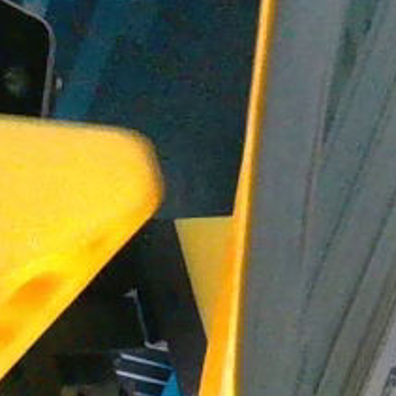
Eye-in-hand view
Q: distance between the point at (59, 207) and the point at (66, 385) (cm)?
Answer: Close to 9.7 cm.
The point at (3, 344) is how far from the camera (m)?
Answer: Approximately 0.132 m.
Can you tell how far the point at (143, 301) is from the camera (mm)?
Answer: 251 mm or so.
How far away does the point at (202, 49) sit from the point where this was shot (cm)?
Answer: Estimated at 63.2 cm.
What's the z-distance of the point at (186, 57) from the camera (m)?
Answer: The camera is 0.631 m from the point at (186, 57).
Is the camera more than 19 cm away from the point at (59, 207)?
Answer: No
